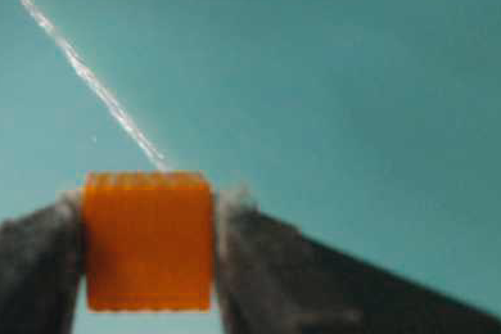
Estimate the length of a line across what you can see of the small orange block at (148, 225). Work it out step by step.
Physical size ≈ 2.5 cm
Opposite edges: (147, 173), (150, 310)
Apparent size = √((150 - 147)² + (310 - 173)²) = 137 px
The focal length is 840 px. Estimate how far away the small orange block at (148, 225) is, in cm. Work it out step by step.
Distance from the camera = focal length · physical size / apparent size = 840 · 2.5 / 137 = 15.3 cm
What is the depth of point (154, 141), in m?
0.361
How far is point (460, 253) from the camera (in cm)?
36.2
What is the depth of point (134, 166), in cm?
36.0
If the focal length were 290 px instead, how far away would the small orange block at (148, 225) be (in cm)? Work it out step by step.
Distance from the camera = focal length · physical size / apparent size = 290 · 2.5 / 137 = 5.3 cm
